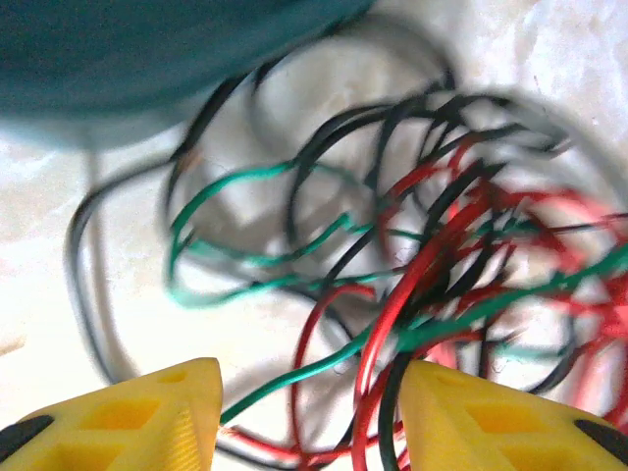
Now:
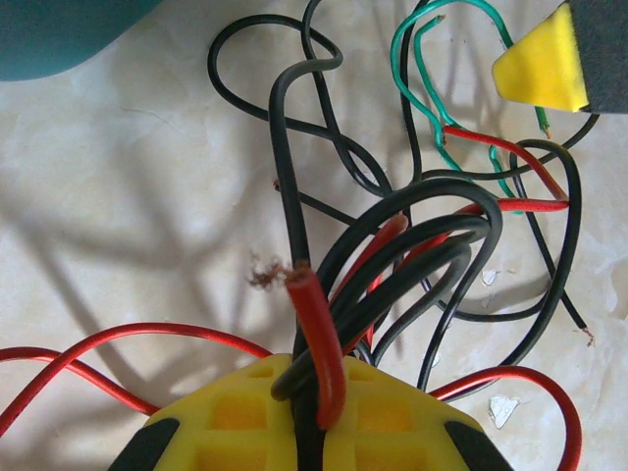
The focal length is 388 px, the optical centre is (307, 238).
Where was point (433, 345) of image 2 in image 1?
hidden
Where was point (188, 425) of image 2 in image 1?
on the gripper
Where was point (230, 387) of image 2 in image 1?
on the gripper
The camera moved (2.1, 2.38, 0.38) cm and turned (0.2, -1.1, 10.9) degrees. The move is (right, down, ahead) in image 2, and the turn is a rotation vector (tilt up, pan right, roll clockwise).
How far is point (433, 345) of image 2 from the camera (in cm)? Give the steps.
In image 1: hidden, so can't triangulate
Estimated depth ≈ 15.4 cm
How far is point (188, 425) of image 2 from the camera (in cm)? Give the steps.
In image 1: it moves with the camera, so can't triangulate
Estimated depth ≈ 6.2 cm
